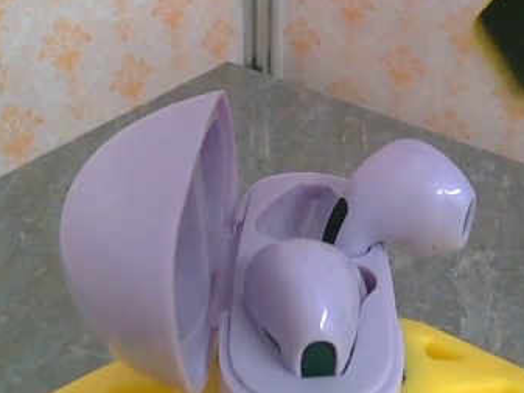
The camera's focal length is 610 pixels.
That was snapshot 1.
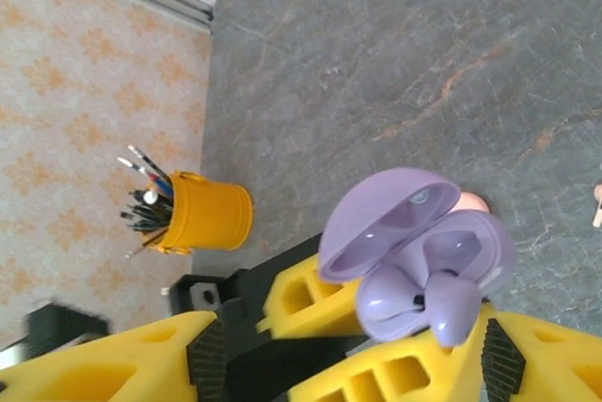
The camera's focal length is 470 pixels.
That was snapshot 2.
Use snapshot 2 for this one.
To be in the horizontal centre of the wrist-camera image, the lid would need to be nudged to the left.
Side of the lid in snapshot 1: left.
